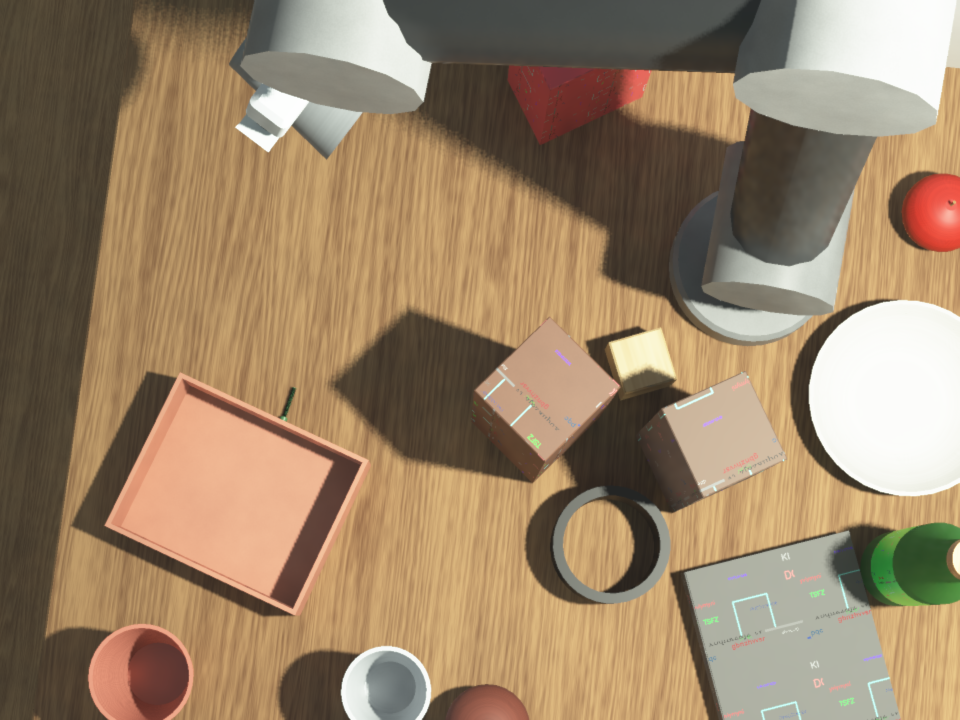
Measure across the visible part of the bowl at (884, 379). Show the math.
True size ≈ 15.1 cm
Edge pixels: (884, 302), (884, 491)
Size in the image = 491 − 302 = 189 px
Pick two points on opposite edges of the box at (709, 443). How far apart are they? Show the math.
True size ≈ 6.9 cm
Edge pixels: (688, 397), (729, 486)
Size in the image = √((729 − 688)² + (486 − 397)²) = 98 px
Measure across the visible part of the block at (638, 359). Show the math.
True size ≈ 4.5 cm
Edge pixels: (632, 336), (648, 391)
Size in the image = √((648 − 632)² + (391 − 336)²) = 57 px
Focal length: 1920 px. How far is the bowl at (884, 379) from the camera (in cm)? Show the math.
Distance = focal length × true size ÷ size in the image = 1920 × 15.1 ÷ 189 = 153.4 cm
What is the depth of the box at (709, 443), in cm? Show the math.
Distance = focal length × true size ÷ size in the image = 1920 × 6.9 ÷ 98 = 135.2 cm
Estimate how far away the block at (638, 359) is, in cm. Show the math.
Distance = focal length × true size ÷ size in the image = 1920 × 4.5 ÷ 57 = 151.6 cm
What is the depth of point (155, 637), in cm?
149.2
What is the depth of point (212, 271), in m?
1.57
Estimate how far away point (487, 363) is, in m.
1.56
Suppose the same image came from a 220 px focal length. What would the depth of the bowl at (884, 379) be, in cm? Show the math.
Distance = focal length × true size ÷ size in the image = 220 × 15.1 ÷ 189 = 17.6 cm
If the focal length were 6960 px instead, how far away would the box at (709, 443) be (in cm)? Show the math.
Distance = focal length × true size ÷ size in the image = 6960 × 6.9 ÷ 98 = 490.0 cm
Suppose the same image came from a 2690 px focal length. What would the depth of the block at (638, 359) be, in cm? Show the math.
Distance = focal length × true size ÷ size in the image = 2690 × 4.5 ÷ 57 = 212.4 cm
